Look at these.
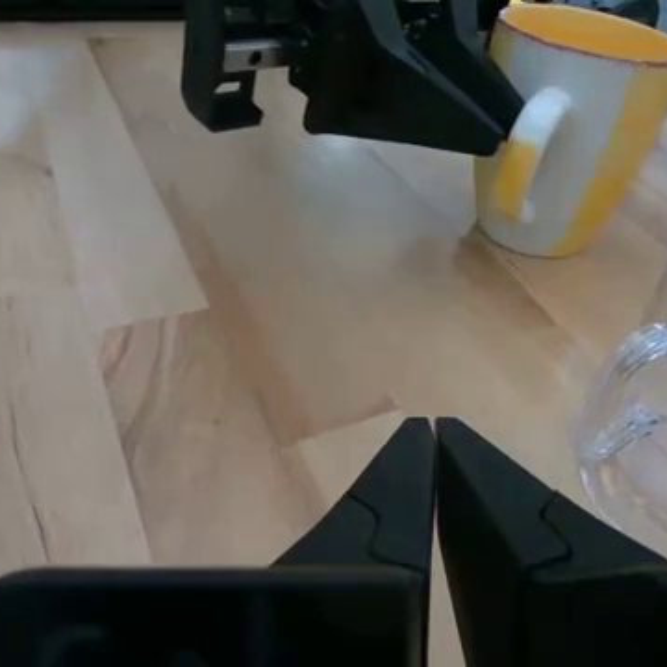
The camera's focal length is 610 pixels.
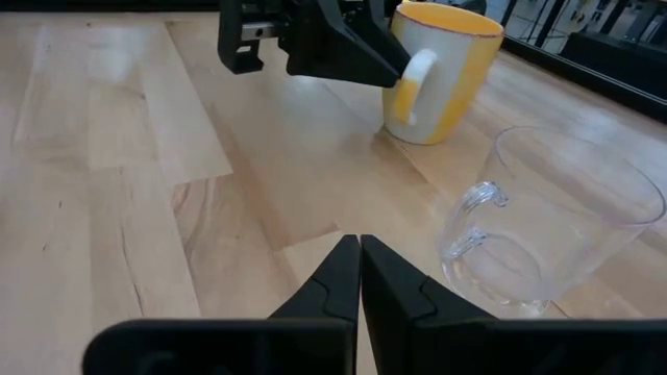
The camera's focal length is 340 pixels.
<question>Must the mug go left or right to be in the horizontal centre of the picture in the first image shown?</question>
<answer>left</answer>
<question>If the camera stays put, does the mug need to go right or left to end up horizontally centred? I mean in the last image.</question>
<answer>left</answer>
